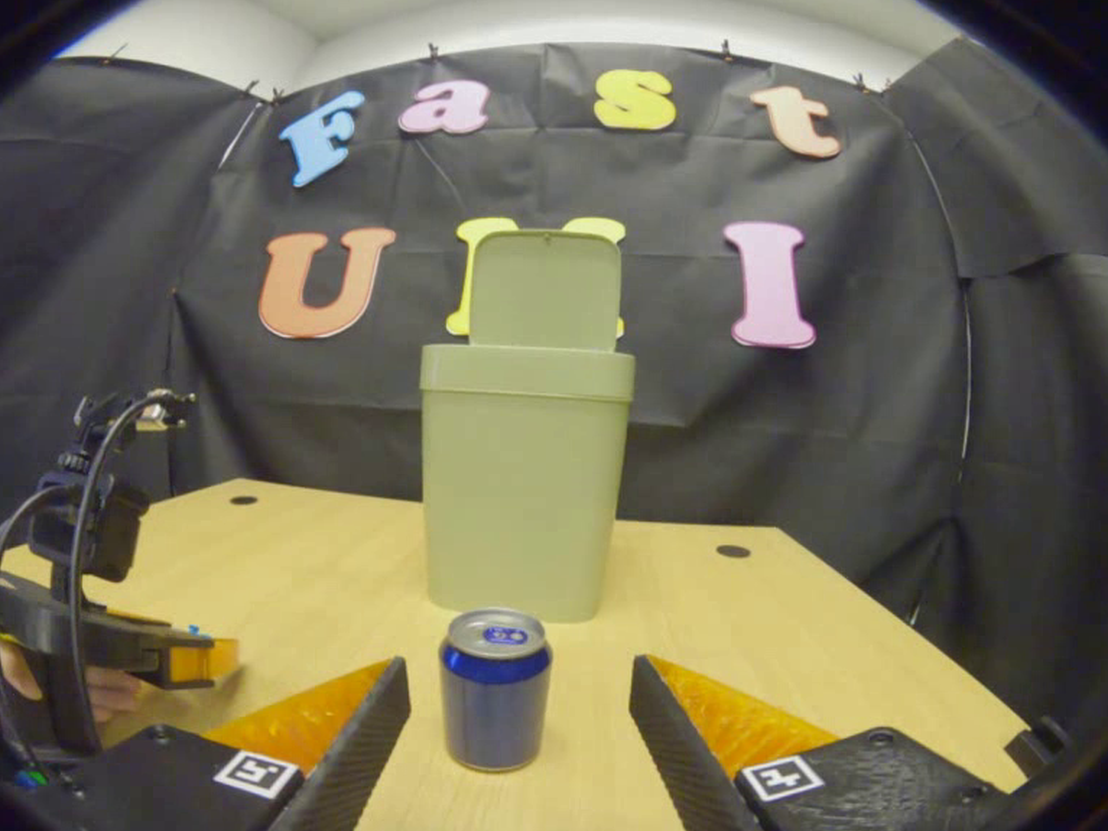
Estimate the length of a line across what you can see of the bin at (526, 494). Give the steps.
Physical span ≈ 18.8 cm
Edges: (422, 413), (627, 425)
Span in pixels = √((627 − 422)² + (425 − 413)²) = 205 px
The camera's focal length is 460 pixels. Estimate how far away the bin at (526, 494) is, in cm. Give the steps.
Distance = focal length × physical span ÷ span in pixels = 460 × 18.8 ÷ 205 = 42.2 cm
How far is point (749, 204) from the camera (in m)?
0.718
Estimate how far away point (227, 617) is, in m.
0.375
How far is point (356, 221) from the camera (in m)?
0.853
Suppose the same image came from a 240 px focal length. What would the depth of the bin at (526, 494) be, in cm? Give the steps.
Distance = focal length × physical span ÷ span in pixels = 240 × 18.8 ÷ 205 = 22.0 cm
